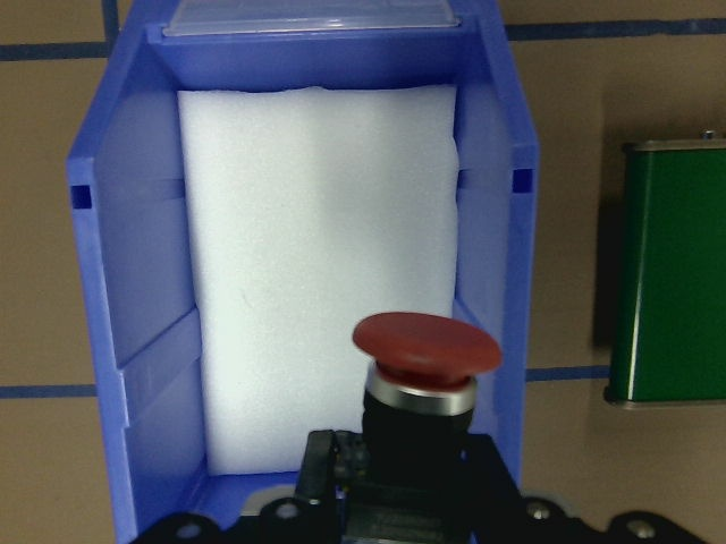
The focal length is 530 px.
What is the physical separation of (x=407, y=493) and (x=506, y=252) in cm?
13.0

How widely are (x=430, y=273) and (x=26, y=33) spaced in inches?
12.07

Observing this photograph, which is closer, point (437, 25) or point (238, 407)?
point (437, 25)

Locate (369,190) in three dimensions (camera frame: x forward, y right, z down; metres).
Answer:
(0.333, 0.002, -0.053)

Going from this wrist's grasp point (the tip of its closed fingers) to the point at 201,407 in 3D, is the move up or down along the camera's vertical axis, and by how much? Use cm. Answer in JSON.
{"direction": "down", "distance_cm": 3.3}

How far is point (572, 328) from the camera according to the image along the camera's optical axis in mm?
386

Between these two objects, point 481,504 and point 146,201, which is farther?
point 146,201

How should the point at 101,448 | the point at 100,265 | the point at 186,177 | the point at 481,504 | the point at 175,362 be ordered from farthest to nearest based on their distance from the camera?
the point at 101,448 > the point at 186,177 > the point at 175,362 > the point at 100,265 > the point at 481,504

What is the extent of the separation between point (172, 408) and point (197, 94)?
0.19 m

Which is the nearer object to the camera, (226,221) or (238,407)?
(226,221)

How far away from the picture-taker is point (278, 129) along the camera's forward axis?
12.81 inches

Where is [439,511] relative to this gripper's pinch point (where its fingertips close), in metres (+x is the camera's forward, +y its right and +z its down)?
(-0.024, 0.007, 0.004)

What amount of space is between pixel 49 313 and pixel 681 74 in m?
0.47

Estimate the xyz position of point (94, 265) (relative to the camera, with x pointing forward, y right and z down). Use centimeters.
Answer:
(23.5, -12.1, -0.4)

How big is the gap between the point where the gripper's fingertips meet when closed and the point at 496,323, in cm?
11.0

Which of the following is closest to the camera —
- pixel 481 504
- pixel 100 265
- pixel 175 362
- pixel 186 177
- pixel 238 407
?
pixel 481 504

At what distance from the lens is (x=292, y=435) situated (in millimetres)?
364

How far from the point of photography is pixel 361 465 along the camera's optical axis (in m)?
0.14

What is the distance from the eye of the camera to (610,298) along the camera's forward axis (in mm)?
382

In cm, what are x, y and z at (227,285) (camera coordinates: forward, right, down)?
(34.3, -9.0, 0.7)

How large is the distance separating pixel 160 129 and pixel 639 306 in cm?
29.6

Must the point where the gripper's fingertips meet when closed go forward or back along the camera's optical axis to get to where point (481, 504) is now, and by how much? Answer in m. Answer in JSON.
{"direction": "back", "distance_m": 0.034}

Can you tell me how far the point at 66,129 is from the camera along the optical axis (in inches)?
13.92

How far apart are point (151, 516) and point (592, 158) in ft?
1.15

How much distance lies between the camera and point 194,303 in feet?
1.13

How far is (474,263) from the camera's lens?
29.5cm

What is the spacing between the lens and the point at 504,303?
9.47 inches
